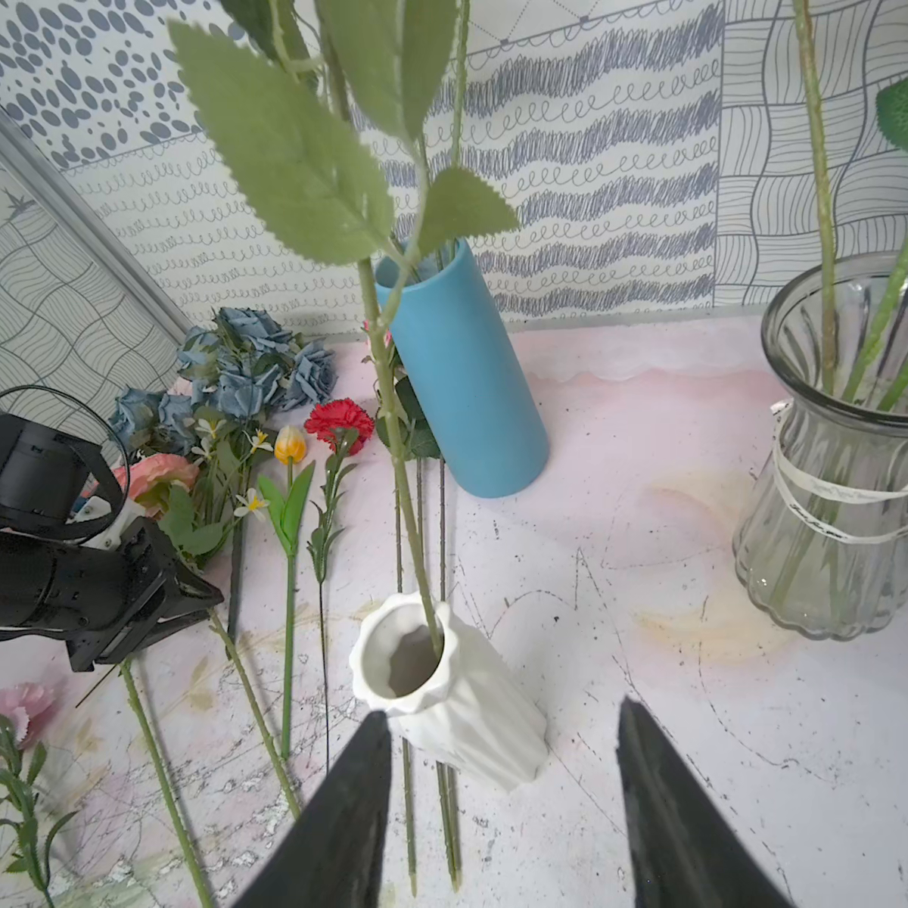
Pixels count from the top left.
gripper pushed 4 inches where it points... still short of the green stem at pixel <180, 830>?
yes
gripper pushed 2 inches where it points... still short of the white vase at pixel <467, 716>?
yes
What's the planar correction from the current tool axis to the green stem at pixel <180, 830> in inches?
left by 9.5 inches, then down by 12.8 inches
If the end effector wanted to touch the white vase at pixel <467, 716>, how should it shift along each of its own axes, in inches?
left by 0.6 inches, then down by 4.9 inches, then forward by 3.8 inches
